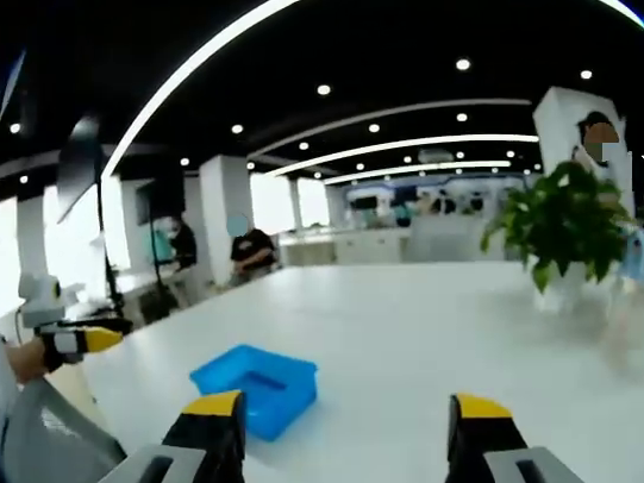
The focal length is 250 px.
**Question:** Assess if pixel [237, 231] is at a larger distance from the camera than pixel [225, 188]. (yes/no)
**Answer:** no

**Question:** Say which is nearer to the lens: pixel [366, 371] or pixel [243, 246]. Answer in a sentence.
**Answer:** I'd say pixel [366, 371].

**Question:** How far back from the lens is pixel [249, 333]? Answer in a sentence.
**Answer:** The depth is 0.6 m.

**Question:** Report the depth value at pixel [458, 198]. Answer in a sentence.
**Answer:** The depth is 4.6 m.

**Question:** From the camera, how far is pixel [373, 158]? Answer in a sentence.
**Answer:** Pixel [373, 158] sits about 5.2 m away.

